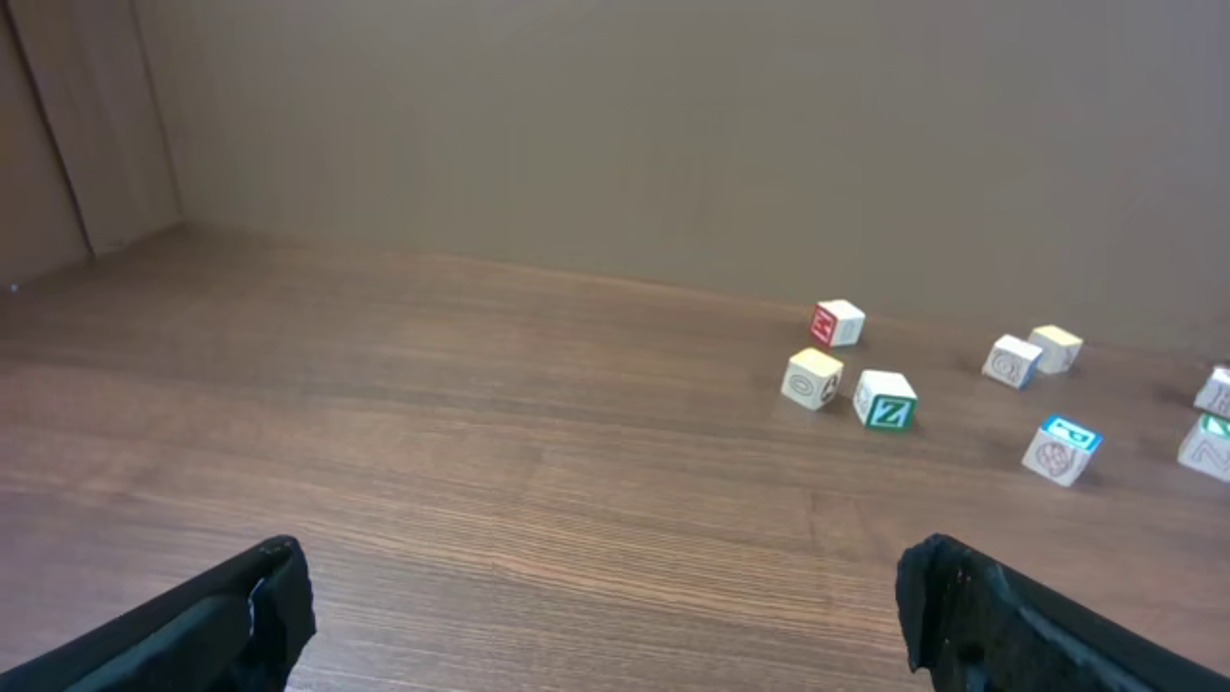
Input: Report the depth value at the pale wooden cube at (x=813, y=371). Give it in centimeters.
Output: 45 cm, roughly.
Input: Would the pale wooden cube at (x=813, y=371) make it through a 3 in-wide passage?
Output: Yes
